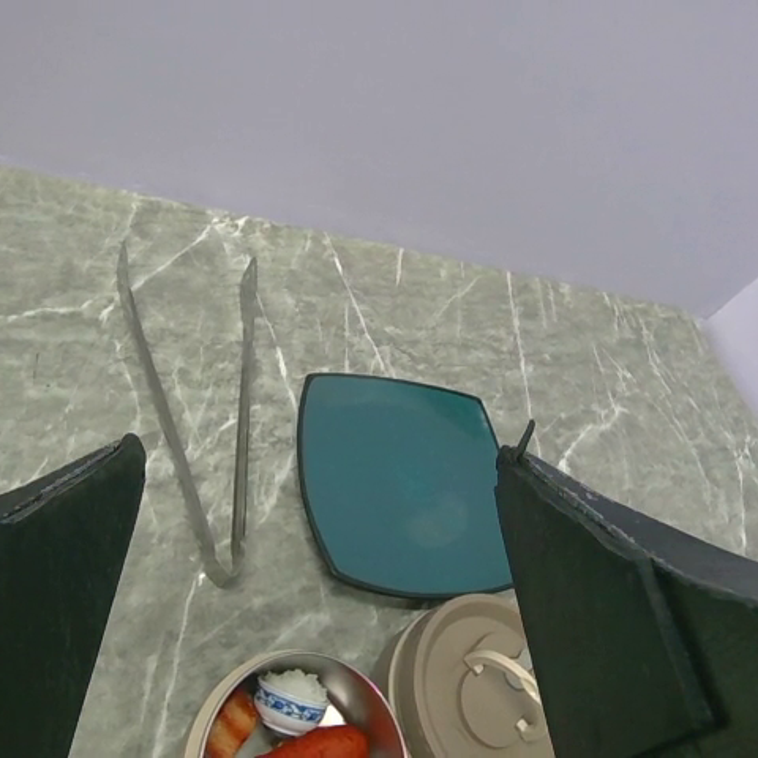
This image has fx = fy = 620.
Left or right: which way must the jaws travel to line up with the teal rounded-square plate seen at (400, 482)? Right
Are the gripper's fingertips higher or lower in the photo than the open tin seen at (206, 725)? Higher
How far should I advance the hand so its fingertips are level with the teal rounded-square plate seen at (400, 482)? 164 mm
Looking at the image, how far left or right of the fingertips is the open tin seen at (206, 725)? 58 mm to the left
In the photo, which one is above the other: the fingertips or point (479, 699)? The fingertips
